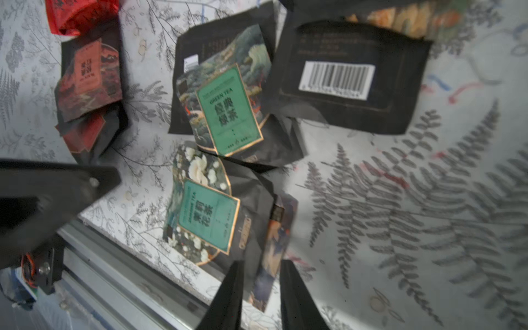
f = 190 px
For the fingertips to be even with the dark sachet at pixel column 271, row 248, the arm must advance 25 millimeters.
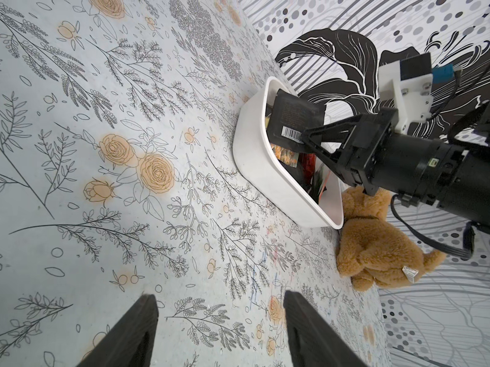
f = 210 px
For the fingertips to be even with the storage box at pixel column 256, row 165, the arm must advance 190 millimeters.
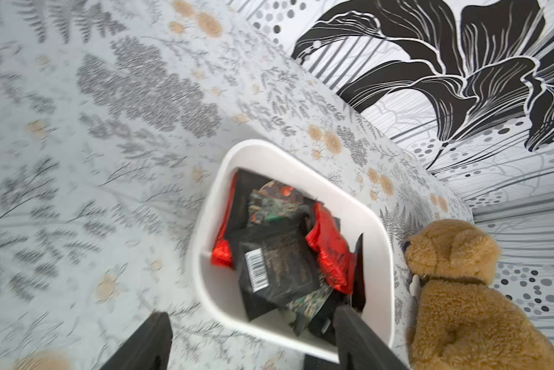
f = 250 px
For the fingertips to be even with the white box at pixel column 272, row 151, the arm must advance 184 millimeters.
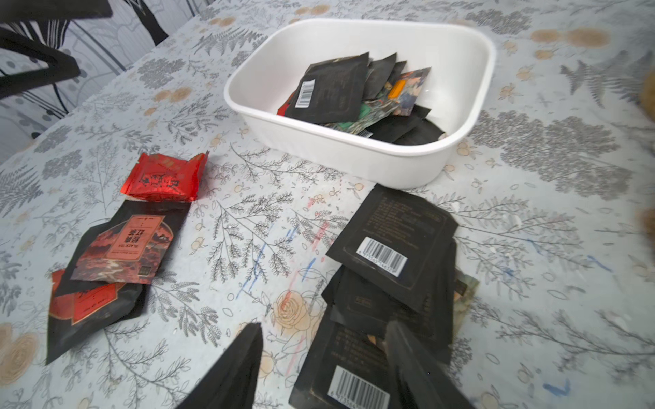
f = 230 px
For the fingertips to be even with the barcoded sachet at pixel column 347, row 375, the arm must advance 24 millimeters.
